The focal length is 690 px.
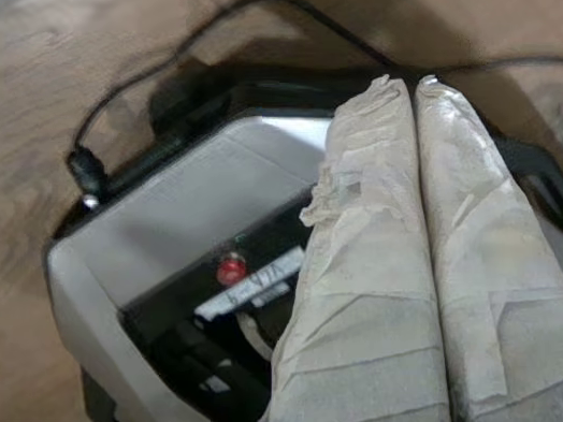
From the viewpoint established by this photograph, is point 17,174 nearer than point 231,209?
No

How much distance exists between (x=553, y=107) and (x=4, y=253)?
758 millimetres

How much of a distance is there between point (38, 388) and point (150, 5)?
682mm

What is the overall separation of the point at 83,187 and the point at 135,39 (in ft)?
0.76

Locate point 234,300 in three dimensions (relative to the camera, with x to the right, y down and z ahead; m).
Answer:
(-0.044, 0.087, 0.708)

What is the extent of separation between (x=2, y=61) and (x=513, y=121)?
2.011 feet

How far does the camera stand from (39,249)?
0.99m

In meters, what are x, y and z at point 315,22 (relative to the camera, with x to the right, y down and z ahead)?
(0.039, -0.218, 0.778)

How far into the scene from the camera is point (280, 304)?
2.336 feet

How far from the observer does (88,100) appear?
0.85 m

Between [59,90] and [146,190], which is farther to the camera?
[59,90]

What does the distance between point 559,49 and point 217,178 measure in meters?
0.45

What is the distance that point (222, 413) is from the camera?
0.82 metres

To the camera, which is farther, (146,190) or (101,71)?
(101,71)

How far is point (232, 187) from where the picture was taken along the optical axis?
2.007 feet

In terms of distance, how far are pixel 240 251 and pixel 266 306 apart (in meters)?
0.08

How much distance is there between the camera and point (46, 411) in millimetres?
1193

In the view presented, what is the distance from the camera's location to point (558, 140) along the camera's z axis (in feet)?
2.74

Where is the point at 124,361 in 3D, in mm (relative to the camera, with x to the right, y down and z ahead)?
(-159, 152, 746)

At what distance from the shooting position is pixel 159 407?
78.3 centimetres

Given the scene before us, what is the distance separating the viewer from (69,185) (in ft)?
3.04
